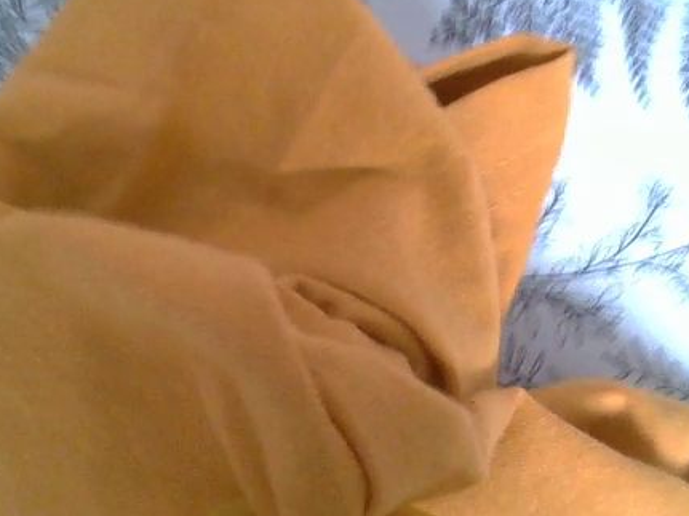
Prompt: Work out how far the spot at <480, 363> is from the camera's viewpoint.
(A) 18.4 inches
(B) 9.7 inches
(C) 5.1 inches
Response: C

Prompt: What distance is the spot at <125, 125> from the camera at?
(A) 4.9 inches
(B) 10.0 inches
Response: A

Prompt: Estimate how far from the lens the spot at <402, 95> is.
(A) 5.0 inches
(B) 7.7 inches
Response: A

